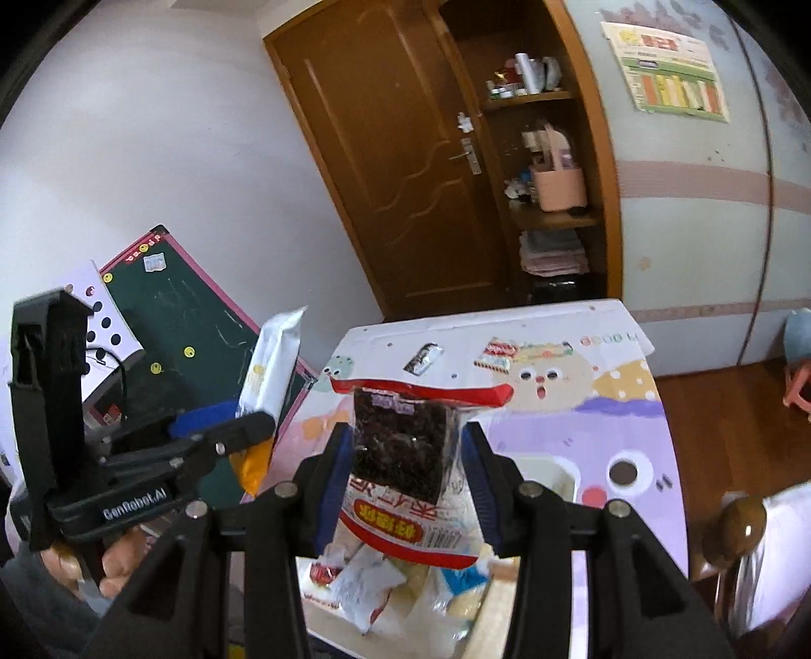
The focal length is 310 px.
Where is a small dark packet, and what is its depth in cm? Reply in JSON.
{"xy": [423, 357], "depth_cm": 60.8}
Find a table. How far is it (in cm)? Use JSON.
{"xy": [583, 405], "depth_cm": 39.0}
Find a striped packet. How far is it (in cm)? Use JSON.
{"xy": [499, 355], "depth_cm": 53.9}
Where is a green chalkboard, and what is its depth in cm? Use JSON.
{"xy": [187, 324], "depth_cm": 66.1}
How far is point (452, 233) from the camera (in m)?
1.55
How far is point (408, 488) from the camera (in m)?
0.12
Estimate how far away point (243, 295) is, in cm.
103.6
